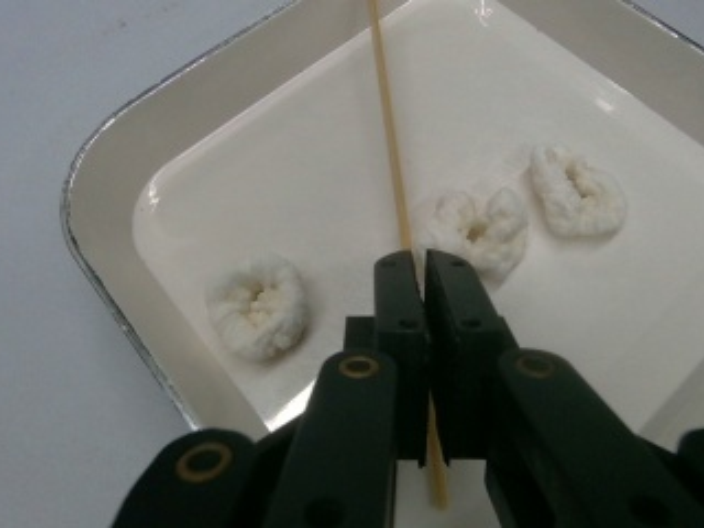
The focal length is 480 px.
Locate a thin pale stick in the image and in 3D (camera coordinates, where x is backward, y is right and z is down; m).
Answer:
(394,166), at (-0.131, 0.012, -0.027)

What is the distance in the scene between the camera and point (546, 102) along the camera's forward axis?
0.136 metres

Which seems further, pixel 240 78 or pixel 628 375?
pixel 240 78

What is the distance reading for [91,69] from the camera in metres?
0.154

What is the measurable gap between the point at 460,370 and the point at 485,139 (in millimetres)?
82

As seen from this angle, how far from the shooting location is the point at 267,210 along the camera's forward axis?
5.05 inches

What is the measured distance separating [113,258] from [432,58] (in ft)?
0.348

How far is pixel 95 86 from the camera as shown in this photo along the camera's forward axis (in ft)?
0.497

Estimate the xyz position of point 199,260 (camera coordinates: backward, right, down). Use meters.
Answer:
(-0.124, -0.039, -0.001)

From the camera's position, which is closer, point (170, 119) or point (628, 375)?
point (628, 375)

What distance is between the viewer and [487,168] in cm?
12.9

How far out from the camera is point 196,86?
0.129 m

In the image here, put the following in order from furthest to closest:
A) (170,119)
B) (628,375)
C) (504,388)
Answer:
(170,119)
(628,375)
(504,388)

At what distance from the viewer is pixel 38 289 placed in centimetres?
12.6

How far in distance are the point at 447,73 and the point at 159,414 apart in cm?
12.2

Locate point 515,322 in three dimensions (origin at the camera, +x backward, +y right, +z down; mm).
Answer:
(-112, 39, 14)

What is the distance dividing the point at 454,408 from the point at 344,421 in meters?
0.021

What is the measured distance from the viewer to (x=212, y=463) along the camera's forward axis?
0.183 feet
